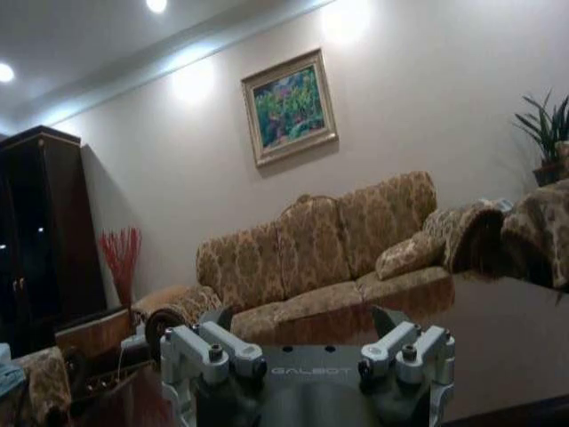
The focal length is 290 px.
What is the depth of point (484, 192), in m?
2.467
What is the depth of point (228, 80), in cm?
285.0
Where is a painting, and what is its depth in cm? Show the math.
Position in the image: (290, 106)
Endpoints: (247, 117), (331, 100)
Span in the image = sqrt((331 - 247)^2 + (117 - 100)^2) = 86 px
Physical span ≈ 80.3 cm
Depth = focal length * physical span / span in the image = 290 * 80.3 / 86 = 270.8 cm
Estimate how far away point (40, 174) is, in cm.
264.8
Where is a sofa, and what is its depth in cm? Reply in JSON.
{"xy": [328, 257], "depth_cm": 234.6}
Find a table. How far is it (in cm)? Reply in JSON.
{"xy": [497, 329], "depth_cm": 74.1}
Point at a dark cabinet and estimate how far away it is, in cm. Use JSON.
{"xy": [40, 231], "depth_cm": 265.1}
